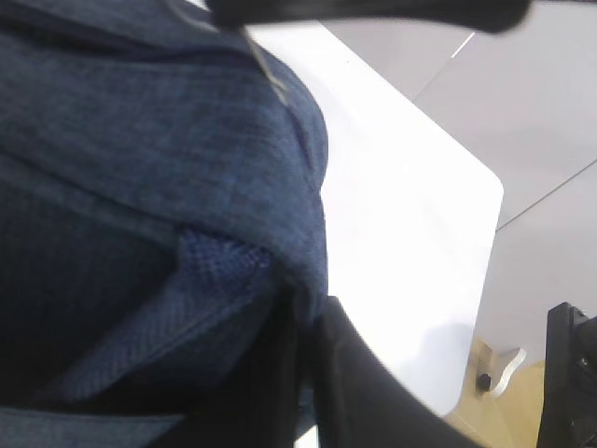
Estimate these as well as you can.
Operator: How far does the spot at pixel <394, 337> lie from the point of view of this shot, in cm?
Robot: 38.2
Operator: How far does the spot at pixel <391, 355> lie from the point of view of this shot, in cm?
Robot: 37.0
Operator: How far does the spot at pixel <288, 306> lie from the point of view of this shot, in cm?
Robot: 10.6
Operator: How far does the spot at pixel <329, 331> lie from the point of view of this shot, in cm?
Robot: 9.6
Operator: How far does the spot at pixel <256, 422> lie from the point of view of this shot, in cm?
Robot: 6.7
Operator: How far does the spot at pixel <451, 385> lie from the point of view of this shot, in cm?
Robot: 38.7
